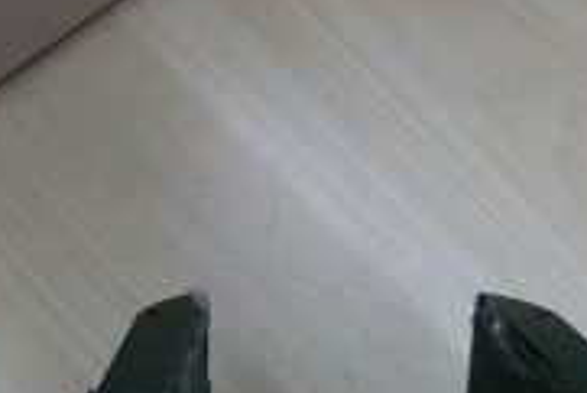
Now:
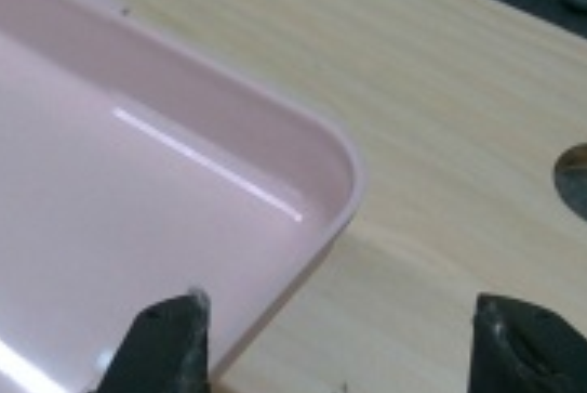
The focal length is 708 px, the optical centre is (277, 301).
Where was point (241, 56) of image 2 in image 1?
out of view
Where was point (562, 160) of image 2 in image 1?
out of view
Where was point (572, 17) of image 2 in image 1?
out of view
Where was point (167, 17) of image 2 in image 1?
out of view
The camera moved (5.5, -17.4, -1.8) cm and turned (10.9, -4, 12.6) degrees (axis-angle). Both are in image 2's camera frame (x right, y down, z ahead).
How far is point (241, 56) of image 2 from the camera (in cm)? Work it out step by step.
Match in image 1: out of view, so can't triangulate
Depth: about 34.1 cm
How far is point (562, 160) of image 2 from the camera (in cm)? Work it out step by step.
Match in image 1: out of view, so can't triangulate
Depth: about 31.7 cm
